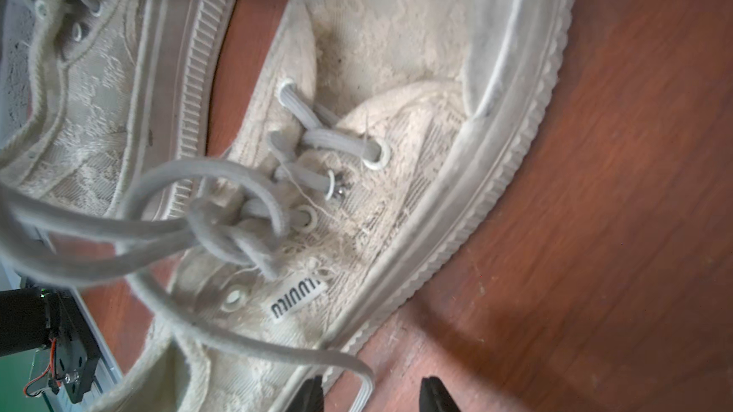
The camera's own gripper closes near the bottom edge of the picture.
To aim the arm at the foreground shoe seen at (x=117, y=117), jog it 14.1cm to the left and 7.1cm up.
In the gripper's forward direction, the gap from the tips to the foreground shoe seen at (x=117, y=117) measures 10.2cm.
